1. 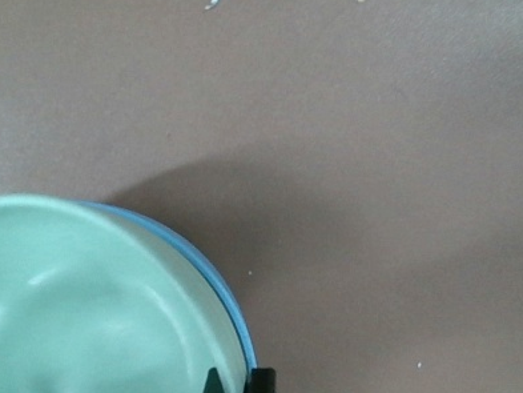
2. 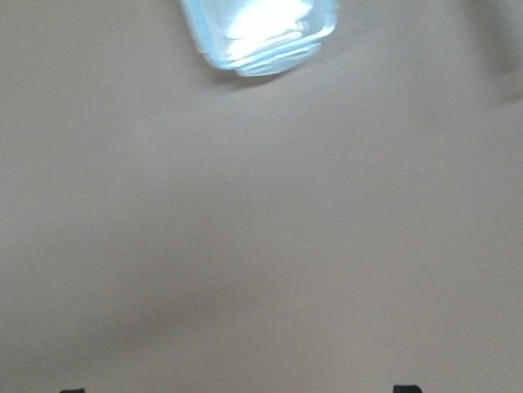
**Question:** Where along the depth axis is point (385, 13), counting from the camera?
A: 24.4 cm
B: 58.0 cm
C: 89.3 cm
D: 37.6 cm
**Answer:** B

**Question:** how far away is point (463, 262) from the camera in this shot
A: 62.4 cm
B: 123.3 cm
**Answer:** A

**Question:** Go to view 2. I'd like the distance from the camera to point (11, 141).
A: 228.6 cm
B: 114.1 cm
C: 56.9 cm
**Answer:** C

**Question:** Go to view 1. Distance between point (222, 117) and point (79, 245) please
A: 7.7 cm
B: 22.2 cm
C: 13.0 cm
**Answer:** A

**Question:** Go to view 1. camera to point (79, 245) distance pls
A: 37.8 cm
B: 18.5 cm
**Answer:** B

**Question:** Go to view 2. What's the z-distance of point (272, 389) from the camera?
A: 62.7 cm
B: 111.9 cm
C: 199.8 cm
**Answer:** A

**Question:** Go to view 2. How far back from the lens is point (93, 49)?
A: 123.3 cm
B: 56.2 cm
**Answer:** B

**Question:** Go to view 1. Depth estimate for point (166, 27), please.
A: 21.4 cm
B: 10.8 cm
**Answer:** A

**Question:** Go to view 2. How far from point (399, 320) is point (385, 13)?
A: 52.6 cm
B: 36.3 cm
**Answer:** B

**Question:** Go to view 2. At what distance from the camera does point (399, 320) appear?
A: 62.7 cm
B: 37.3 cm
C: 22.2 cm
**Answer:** A

